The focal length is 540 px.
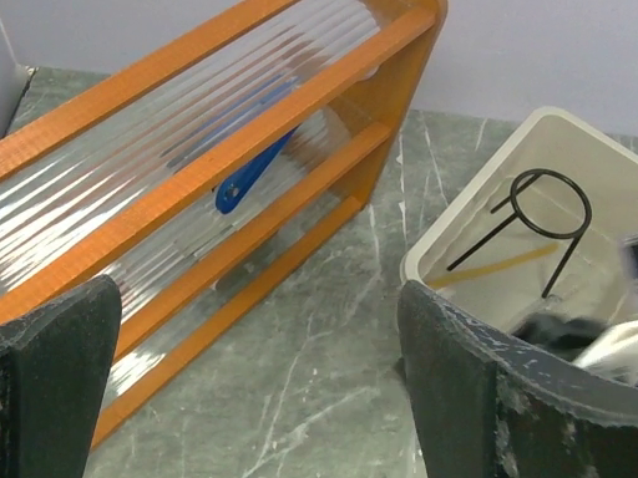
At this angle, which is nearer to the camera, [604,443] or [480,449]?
[604,443]

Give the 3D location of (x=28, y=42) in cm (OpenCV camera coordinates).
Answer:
(-39.0, -26.3, 68.4)

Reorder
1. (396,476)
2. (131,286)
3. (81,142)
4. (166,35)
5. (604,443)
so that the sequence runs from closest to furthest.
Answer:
(604,443) < (81,142) < (131,286) < (396,476) < (166,35)

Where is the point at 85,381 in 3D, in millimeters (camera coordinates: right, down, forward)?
(-53, 32, 119)

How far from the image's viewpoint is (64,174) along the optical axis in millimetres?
318

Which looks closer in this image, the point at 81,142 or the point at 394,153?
the point at 81,142

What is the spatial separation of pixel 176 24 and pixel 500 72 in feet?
1.371

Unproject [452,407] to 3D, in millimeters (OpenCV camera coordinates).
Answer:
(25, 32, 105)

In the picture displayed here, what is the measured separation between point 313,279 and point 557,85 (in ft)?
1.365

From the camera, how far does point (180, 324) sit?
1.830 ft

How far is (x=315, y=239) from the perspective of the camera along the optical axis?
0.611m

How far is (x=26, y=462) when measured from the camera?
0.092 m

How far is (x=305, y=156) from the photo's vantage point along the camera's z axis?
0.517 m

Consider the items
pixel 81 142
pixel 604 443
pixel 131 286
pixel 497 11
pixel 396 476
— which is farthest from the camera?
pixel 497 11

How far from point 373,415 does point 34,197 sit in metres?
0.384

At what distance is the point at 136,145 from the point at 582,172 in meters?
0.489

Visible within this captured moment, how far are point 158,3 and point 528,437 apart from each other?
0.671 meters

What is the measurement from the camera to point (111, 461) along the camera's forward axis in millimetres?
492

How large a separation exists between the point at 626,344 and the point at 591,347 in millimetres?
15

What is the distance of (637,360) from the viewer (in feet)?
0.770

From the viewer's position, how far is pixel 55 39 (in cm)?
67.7

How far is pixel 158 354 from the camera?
54.0cm

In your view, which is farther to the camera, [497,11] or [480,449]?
[497,11]
